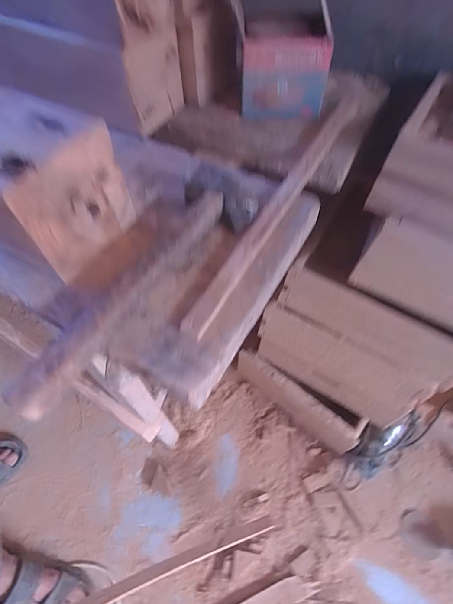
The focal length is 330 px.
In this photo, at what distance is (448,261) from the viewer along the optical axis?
47.9 centimetres

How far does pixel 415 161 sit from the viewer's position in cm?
44.7

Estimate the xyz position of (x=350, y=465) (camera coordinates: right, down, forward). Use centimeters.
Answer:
(31.6, 41.7, 82.9)

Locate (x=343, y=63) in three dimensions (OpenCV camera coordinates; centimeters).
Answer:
(24.8, -50.7, 69.2)

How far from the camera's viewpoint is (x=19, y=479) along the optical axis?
842 millimetres

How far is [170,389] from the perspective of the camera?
0.291 m

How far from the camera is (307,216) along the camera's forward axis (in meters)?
0.419

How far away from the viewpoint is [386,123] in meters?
0.749

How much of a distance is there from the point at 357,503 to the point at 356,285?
582mm

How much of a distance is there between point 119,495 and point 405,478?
2.464 ft

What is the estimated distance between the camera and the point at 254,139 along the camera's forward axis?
515 mm

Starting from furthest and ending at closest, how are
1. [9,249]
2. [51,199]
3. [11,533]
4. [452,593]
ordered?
1. [11,533]
2. [452,593]
3. [9,249]
4. [51,199]

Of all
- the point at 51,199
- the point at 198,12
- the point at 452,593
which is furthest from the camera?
the point at 452,593

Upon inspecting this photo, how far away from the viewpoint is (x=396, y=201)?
48.3cm

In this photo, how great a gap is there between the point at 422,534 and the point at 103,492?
0.789 meters

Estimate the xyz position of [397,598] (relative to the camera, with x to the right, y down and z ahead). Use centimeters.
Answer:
(37.7, 65.3, 71.8)

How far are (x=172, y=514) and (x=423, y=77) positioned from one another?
3.720 ft

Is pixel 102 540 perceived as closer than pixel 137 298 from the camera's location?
No

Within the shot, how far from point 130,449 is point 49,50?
0.878 m

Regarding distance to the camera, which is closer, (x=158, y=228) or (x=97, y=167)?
(x=97, y=167)

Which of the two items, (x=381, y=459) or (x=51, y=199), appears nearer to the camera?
(x=51, y=199)

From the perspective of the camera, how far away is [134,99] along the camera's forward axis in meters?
0.474

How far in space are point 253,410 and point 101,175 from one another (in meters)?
0.790
